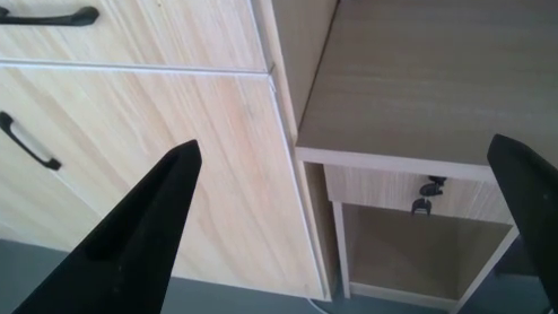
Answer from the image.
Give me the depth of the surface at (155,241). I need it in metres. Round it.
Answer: 0.10
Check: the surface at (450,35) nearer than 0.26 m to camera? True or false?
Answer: False.
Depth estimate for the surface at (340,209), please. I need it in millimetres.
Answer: 596
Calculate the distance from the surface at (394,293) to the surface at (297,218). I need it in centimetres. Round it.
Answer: 46
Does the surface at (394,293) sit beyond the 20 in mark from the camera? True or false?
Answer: True.
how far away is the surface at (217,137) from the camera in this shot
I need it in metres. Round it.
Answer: 0.47
